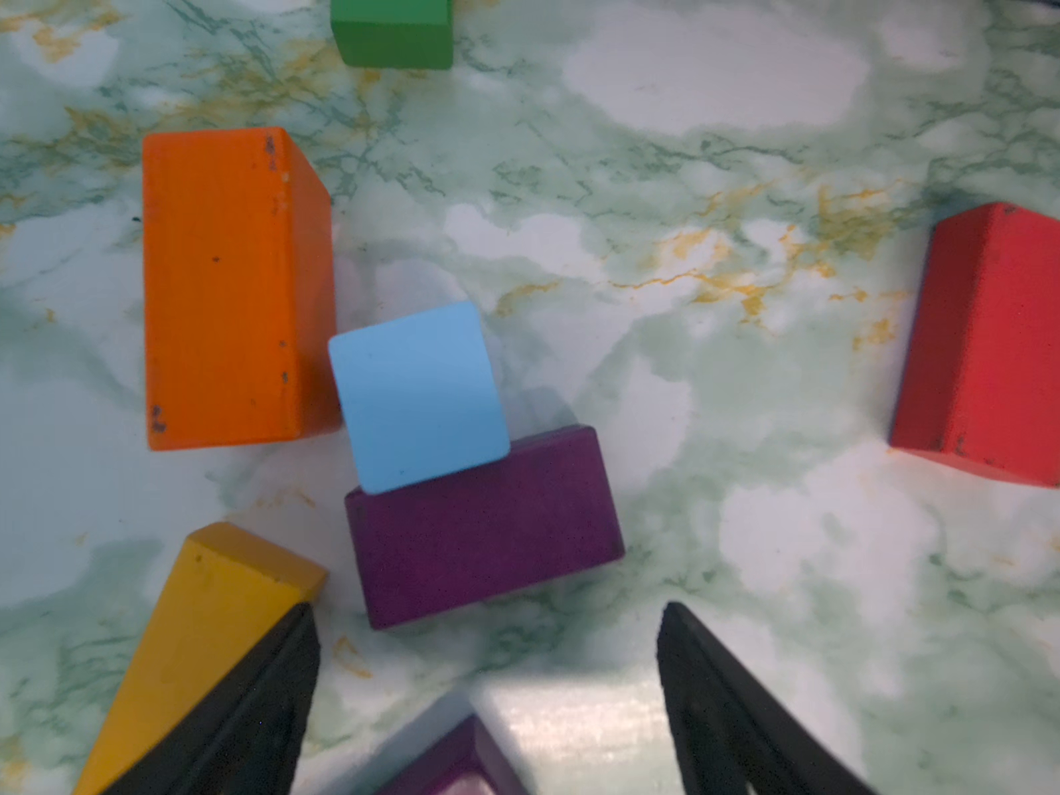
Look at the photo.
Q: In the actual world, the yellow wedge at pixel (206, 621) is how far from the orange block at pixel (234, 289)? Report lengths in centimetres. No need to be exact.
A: It comes to 7 centimetres.
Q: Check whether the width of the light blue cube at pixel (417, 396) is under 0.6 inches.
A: no
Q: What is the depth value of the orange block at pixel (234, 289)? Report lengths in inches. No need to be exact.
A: About 3 inches from the camera.
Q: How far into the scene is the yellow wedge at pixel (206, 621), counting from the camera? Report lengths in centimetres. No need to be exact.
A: It's roughly 10 centimetres from the lens.
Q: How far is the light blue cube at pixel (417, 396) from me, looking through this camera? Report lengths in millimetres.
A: About 89 millimetres from the camera.
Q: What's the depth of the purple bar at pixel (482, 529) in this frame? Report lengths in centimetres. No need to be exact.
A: 10 centimetres from the camera.
